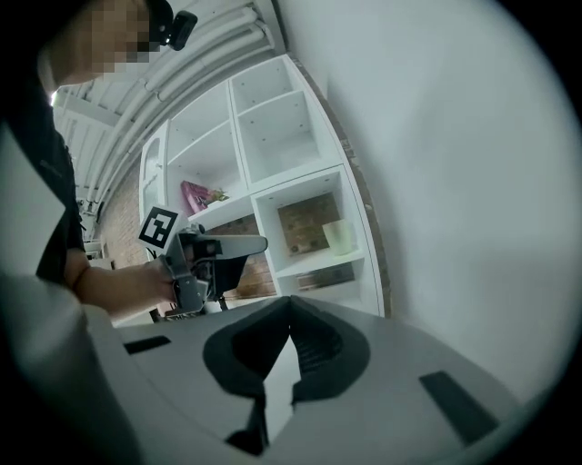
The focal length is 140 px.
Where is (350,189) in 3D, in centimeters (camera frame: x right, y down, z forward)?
(15.8, -10.6, 33.9)

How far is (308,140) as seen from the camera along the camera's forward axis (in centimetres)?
58.7

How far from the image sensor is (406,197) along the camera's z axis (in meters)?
0.32

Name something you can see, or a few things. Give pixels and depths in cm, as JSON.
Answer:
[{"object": "cup", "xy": [338, 237], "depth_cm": 37.0}]

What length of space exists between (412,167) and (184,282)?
1.697 ft

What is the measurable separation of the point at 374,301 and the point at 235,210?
1.846ft

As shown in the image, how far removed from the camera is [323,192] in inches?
20.86

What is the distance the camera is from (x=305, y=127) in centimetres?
55.5

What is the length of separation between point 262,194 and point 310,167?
0.16 metres

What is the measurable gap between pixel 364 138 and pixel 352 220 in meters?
0.36

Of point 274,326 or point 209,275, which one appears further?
point 209,275

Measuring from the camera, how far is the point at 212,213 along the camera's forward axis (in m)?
0.45

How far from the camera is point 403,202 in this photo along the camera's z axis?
34.5cm

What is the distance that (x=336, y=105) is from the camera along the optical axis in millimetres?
553

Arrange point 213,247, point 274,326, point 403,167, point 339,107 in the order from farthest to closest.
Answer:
point 339,107
point 403,167
point 213,247
point 274,326

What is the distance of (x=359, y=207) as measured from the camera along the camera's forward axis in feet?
1.09

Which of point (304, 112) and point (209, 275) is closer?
point (209, 275)

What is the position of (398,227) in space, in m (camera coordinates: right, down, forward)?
(0.381, -0.007, 0.412)
